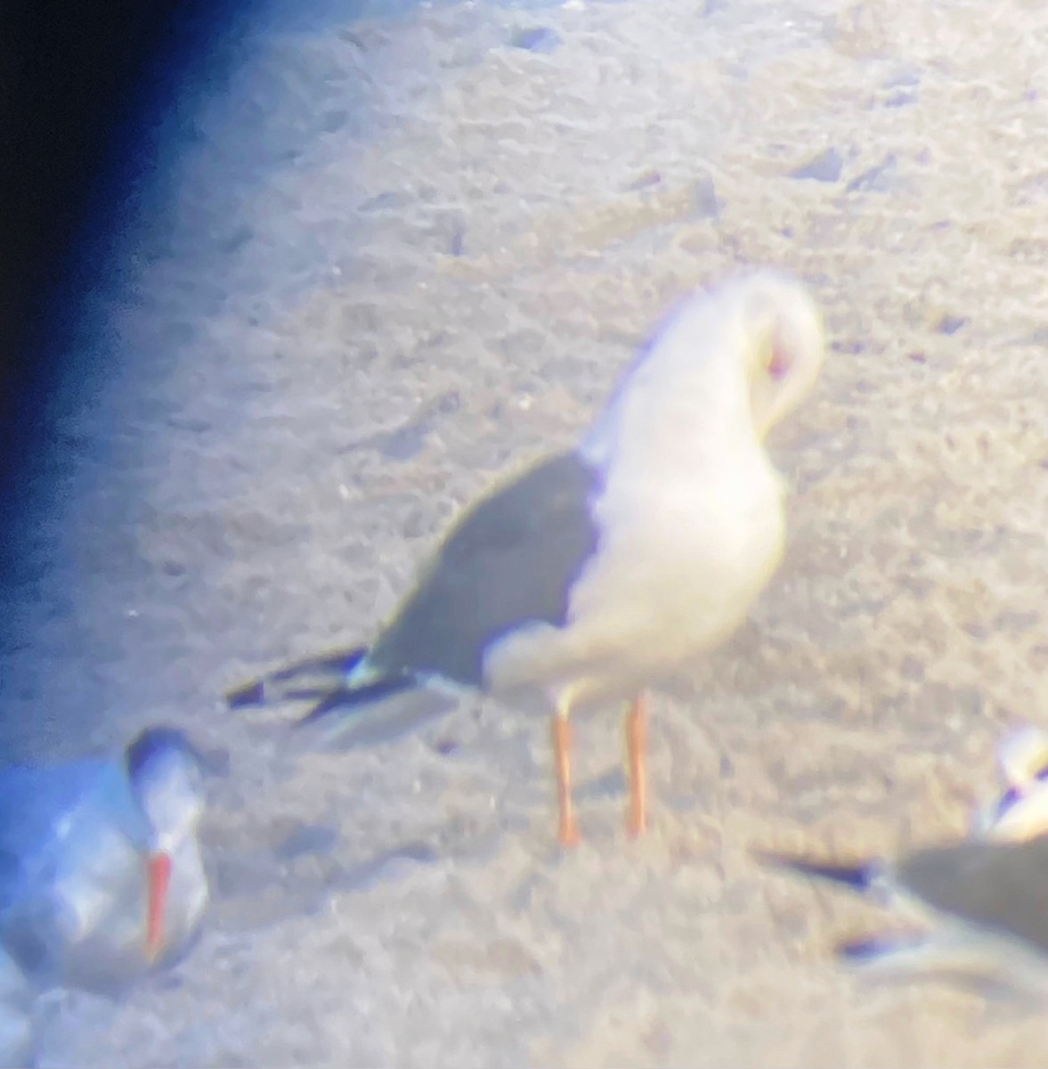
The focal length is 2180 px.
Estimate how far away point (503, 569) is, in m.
1.38
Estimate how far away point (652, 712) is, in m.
1.42
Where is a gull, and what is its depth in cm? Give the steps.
Pixel: (607, 539)
Endpoints: (304, 718), (821, 330)
Size in the image = √((821 − 304)² + (718 − 330)²) = 646 px
True size ≈ 41.0 cm
Depth = focal length × true size / size in the image = 2180 × 41.0 / 646 = 138.4 cm
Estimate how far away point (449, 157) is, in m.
1.64
